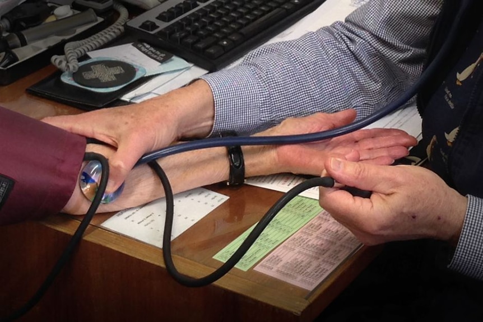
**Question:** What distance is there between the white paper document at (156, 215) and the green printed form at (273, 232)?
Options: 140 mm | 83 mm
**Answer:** 140 mm

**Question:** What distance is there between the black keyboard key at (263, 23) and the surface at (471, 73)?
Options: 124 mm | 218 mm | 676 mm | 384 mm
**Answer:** 384 mm

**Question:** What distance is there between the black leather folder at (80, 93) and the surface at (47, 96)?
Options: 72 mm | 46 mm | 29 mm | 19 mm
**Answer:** 46 mm

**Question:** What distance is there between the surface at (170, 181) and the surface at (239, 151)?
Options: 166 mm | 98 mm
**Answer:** 98 mm

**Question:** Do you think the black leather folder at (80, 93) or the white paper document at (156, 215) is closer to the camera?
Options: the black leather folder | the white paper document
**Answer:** the white paper document

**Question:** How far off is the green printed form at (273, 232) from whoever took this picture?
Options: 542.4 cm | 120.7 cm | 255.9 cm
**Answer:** 120.7 cm

